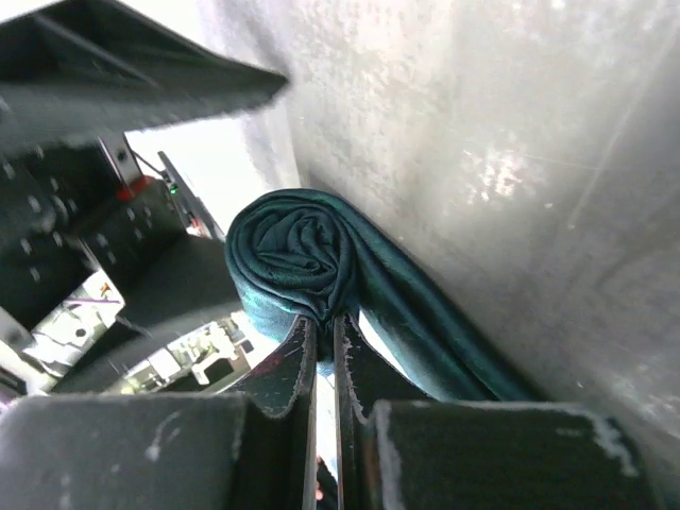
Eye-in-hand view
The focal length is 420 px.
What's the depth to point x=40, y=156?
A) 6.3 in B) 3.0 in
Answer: A
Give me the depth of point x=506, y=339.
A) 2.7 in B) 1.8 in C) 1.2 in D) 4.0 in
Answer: D
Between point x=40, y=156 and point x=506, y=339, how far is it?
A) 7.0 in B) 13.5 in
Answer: A
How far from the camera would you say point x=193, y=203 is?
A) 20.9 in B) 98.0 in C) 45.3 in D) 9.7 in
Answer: A
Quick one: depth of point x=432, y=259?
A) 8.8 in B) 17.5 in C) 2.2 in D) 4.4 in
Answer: D
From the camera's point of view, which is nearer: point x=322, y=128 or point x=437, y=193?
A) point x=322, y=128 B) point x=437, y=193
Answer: B
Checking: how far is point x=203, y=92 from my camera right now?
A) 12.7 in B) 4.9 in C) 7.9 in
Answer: B
